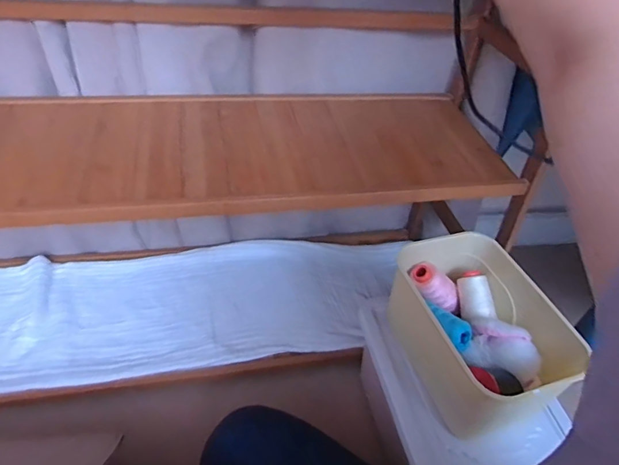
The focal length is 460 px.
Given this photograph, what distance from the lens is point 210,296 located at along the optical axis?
900 millimetres

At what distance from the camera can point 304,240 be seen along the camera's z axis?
1.041m

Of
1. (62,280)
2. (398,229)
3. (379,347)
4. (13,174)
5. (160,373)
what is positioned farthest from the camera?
(398,229)

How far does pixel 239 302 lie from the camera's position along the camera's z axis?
90.1 cm

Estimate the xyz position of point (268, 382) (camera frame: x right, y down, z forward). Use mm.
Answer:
(-79, 288, 882)

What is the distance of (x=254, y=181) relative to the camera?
2.020 feet

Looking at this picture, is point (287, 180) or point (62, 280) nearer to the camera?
point (287, 180)

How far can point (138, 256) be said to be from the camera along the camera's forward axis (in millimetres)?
969

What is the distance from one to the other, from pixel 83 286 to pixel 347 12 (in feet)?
2.288

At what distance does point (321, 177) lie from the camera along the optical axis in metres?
0.648

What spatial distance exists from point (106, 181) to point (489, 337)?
1.826ft

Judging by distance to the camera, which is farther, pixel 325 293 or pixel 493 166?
pixel 325 293

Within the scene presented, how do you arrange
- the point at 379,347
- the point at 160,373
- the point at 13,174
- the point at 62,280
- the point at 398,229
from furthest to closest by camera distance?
the point at 398,229
the point at 62,280
the point at 160,373
the point at 379,347
the point at 13,174

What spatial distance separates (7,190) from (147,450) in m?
0.443

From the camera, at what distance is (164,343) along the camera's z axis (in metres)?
0.820

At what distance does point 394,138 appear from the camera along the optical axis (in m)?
0.751

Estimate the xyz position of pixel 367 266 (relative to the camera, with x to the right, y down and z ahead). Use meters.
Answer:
(0.126, 0.074, 1.002)

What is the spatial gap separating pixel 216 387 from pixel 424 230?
22.91 inches

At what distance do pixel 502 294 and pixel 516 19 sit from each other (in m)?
0.476

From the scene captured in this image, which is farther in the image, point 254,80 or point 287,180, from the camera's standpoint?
point 254,80

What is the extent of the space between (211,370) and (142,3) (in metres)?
0.586

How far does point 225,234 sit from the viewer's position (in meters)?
1.002

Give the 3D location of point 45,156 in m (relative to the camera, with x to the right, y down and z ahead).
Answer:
(-0.357, -0.103, 0.623)
